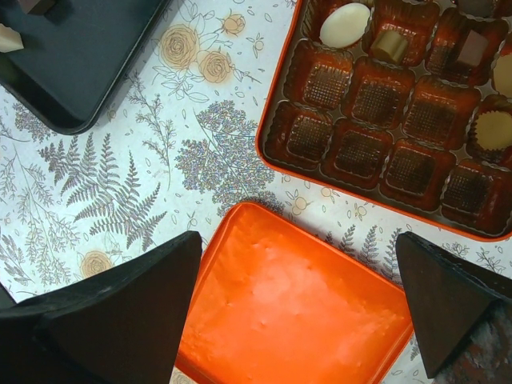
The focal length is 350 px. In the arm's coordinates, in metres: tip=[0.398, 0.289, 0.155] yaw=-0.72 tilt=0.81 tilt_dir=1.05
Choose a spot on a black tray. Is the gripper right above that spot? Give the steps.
Black tray: pixel (62, 75)
Spot straight below the gripper: (337, 203)
Offset right in the image ≈ -0.270 m
Offset up in the image ≈ 0.125 m
Image right, in the arm's axes = (cos(yaw), sin(yaw)) = (cos(-0.72), sin(-0.72)) = (0.752, -0.659)
Image up, in the arm's axes = (-sin(yaw), cos(yaw)) = (0.659, 0.752)
Move = offset right × image right + offset up × image up = -0.270 × (0.752, -0.659) + 0.125 × (0.659, 0.752) = (-0.121, 0.272) m
Target = tip + move = (0.398, 0.289) + (-0.121, 0.272) = (0.277, 0.561) m
Length of the move = √((-0.121)² + 0.272²) = 0.298 m
Lined up (within 0.02 m)? 0.298 ≥ 0.02, so no
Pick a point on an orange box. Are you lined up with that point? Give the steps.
Orange box: pixel (300, 320)
Spot straight below the gripper: (337, 203)
Offset right in the image ≈ -0.033 m
Offset up in the image ≈ -0.105 m
Image right, in the arm's axes = (cos(yaw), sin(yaw)) = (cos(-0.72), sin(-0.72)) = (0.752, -0.659)
Image up, in the arm's axes = (-sin(yaw), cos(yaw)) = (0.659, 0.752)
Move = offset right × image right + offset up × image up = -0.033 × (0.752, -0.659) + (-0.105) × (0.659, 0.752) = (-0.094, -0.057) m
Target = tip + move = (0.398, 0.289) + (-0.094, -0.057) = (0.304, 0.232) m
Length of the move = √((-0.094)² + (-0.057)²) = 0.110 m
Lined up (within 0.02 m)? 0.110 ≥ 0.02, so no
